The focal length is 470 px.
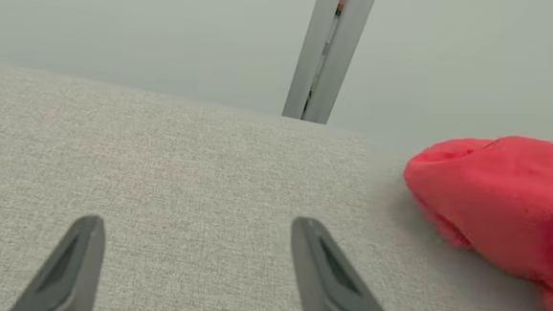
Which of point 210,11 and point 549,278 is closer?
point 549,278

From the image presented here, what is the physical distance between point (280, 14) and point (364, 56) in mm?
142

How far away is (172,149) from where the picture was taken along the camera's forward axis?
0.33 metres

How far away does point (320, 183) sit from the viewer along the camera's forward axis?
1.127 feet

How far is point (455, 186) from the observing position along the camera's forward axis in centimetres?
28.9

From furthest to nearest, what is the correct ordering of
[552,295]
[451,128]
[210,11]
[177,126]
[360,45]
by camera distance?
[451,128] > [360,45] > [210,11] > [177,126] > [552,295]

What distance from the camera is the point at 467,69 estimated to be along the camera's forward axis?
770mm

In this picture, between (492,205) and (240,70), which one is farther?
(240,70)

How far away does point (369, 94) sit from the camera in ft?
2.54

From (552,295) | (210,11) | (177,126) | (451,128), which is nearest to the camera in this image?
(552,295)

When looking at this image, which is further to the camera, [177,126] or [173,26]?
[173,26]

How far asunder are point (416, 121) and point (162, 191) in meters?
0.60

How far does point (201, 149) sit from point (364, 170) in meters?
0.13

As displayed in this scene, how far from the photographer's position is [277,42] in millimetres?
713

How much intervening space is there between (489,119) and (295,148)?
0.54 m

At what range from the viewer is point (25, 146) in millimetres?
285

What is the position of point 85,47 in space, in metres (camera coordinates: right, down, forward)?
(-0.284, -0.165, 0.678)

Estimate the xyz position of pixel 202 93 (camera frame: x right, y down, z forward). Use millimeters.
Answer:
(-116, -98, 735)

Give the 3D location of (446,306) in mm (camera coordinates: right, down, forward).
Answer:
(91, 82, 265)

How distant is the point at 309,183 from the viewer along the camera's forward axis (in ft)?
1.11

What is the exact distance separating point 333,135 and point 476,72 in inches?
16.66

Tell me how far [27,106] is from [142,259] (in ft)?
0.62

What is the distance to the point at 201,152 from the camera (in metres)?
0.34
